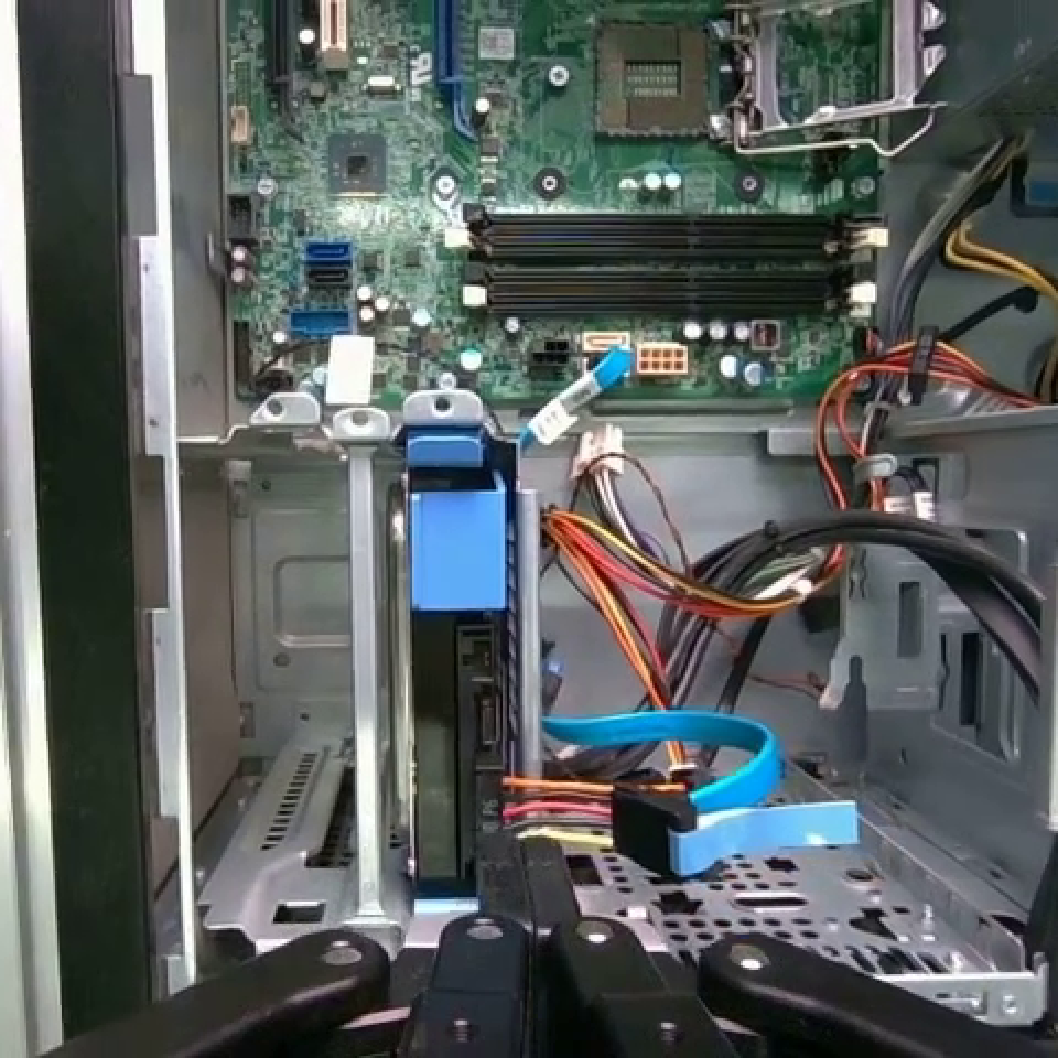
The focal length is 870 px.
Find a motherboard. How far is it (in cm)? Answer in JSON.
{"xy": [627, 133], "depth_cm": 32.2}
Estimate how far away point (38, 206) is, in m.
0.17
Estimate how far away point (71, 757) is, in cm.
17.7
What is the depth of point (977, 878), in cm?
26.2
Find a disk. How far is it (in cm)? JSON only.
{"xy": [455, 684], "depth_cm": 19.9}
